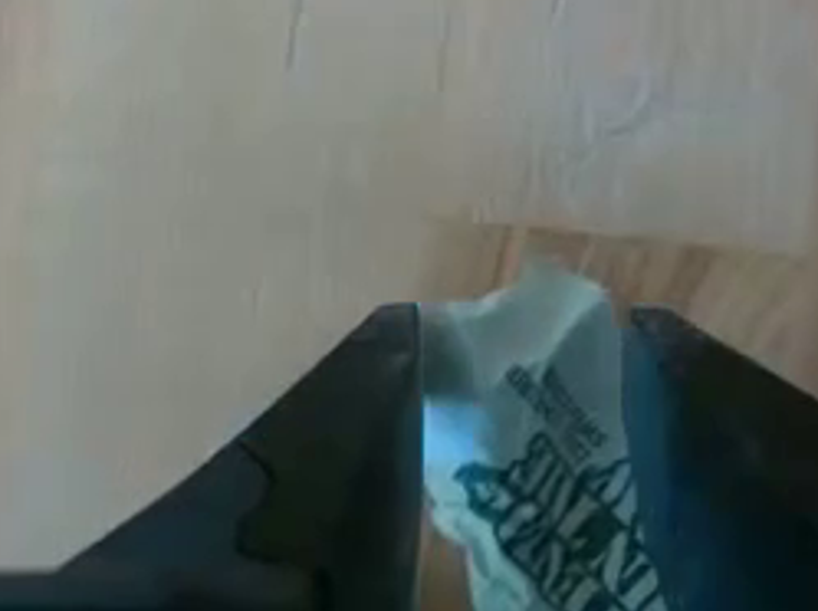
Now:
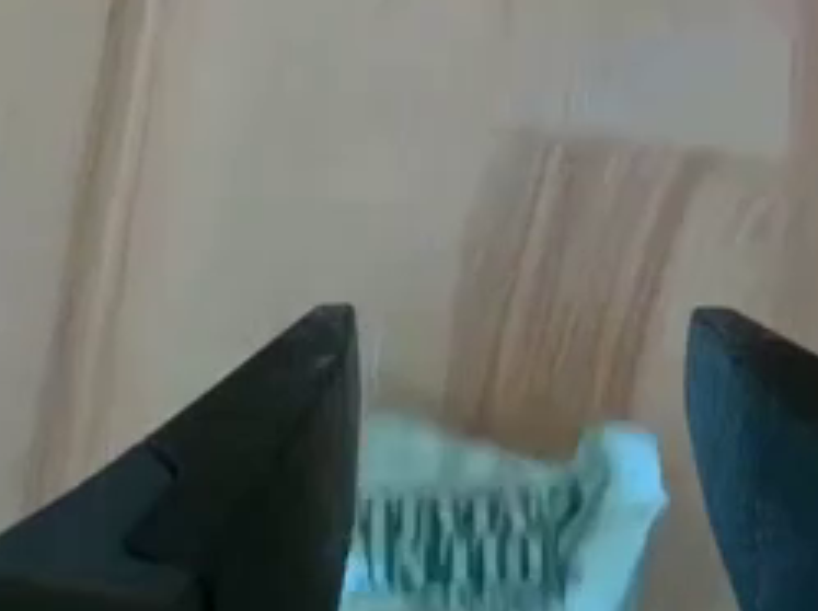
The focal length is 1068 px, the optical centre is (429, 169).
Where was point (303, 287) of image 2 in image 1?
[191, 438]
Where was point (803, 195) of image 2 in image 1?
out of view
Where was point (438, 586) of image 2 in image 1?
out of view
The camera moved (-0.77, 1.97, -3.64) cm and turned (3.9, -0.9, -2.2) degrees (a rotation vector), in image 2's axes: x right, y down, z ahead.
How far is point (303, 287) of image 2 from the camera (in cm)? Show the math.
Same point in image 1: (191, 438)
Lens distortion: small
Without the rotation = (191, 438) rotated by (-3.9, 0.9, 2.2) degrees = (192, 506)
Shift in y = 506 - 287 = 219 px
Pixels from centre = 506 - 169 = 337 px
Depth = (focal length * move down - pixels from centre * move ahead) / shift = (1068 * 1.97 - 337 * (-3.64)) / 219 = (2103.96 - (-1226.68)) / 219 = 3330.64 / 219 = 15.2 cm
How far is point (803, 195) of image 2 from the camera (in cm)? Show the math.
Same point in image 1: out of view, so can't triangulate
Depth by eye ~ 15.1 cm
